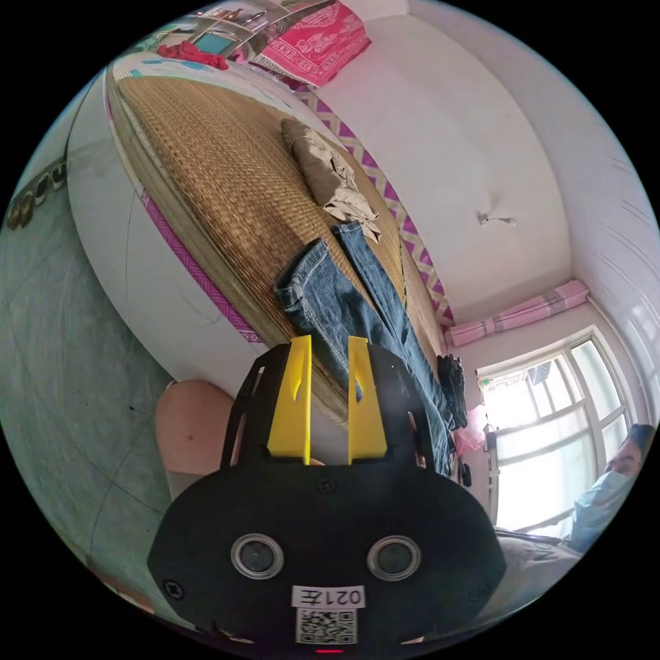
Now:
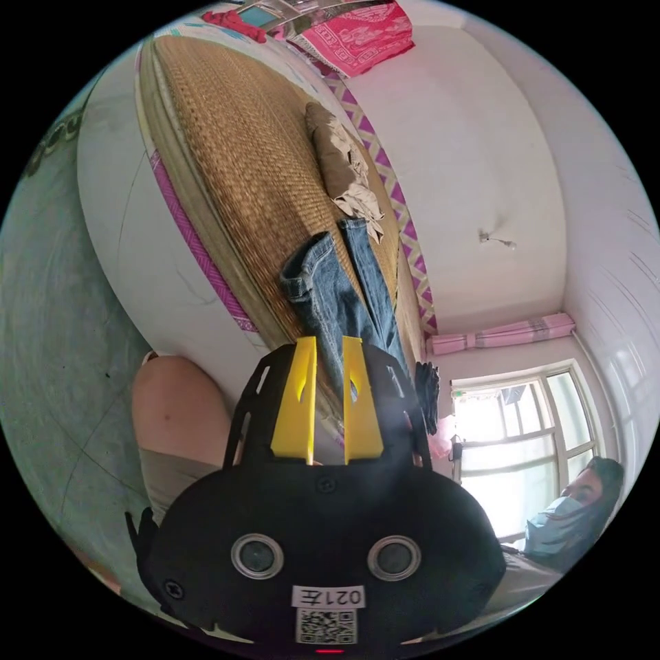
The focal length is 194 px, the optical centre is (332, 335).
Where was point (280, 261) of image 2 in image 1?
[274, 273]
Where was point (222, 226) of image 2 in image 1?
[215, 247]
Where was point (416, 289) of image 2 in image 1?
[426, 284]
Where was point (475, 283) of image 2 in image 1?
[483, 267]
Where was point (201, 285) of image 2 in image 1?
[206, 306]
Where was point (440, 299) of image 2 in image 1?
[451, 289]
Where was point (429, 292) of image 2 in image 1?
[439, 284]
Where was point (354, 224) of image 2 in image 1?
[348, 228]
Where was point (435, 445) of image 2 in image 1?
[468, 438]
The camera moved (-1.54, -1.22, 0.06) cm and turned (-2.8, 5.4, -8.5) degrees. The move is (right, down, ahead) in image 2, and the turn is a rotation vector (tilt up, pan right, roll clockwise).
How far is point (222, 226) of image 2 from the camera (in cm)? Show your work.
Match in image 1: (215, 247)
Lens distortion: too large to triangulate
Depth by eye ≈ 15.4 cm
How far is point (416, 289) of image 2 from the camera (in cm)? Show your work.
Match in image 1: (426, 284)
Lens distortion: too large to triangulate
Depth by eye ≈ 256.0 cm
